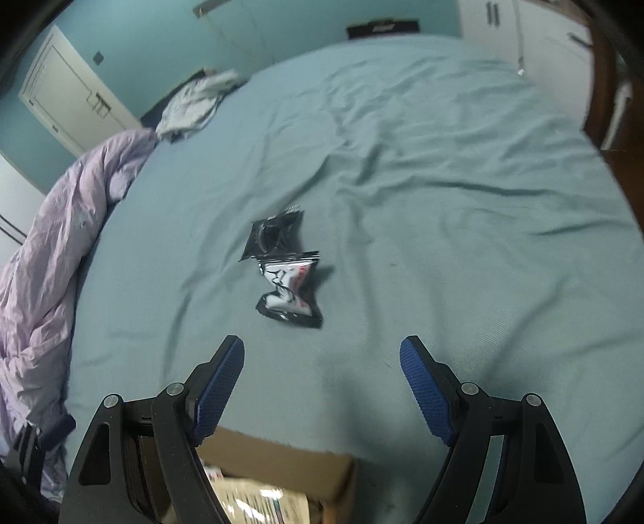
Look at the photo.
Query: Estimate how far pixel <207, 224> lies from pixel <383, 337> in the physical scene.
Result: 25.9 cm.
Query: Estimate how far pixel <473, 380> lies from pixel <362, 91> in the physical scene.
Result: 43.4 cm.
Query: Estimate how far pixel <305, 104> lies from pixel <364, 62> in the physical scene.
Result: 21.0 cm.
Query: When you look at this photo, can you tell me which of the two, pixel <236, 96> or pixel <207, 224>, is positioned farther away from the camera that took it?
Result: Pixel <236, 96>.
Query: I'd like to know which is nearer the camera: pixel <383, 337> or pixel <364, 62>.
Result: Pixel <383, 337>.
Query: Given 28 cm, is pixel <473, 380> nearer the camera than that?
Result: Yes.
